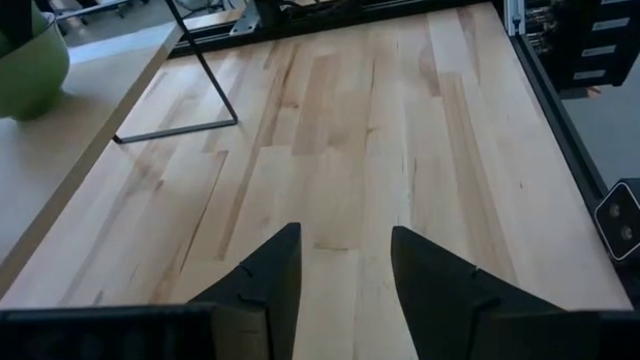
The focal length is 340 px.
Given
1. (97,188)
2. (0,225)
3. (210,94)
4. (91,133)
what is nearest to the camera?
(0,225)

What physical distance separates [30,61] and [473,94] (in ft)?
1.386

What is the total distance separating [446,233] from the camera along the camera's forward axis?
0.289 m

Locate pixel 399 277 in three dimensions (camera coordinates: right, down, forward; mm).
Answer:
(23, 28, 96)

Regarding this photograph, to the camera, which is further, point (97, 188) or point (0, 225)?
point (97, 188)

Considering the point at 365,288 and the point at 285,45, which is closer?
the point at 365,288

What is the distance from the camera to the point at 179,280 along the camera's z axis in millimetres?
322

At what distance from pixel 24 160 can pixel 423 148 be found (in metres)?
0.348

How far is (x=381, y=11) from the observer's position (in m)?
0.543

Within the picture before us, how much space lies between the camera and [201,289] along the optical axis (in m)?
0.311

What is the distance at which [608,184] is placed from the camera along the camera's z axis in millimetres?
281

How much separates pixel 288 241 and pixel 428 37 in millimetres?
483

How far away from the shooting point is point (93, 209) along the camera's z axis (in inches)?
16.53

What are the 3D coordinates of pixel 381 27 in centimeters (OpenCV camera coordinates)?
(9.8, -24.4, 53.5)

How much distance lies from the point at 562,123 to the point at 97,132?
419 millimetres

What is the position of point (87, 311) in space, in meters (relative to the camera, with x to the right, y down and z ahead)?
(-0.025, 0.014, 0.036)

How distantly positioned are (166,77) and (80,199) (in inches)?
10.78

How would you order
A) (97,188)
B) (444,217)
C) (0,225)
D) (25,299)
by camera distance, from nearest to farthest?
(0,225)
(444,217)
(25,299)
(97,188)

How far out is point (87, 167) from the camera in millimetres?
235

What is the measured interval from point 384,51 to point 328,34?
0.400 feet

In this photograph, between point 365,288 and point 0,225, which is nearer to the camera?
point 0,225

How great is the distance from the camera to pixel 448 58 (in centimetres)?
44.3

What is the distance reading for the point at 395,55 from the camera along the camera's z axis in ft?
1.567
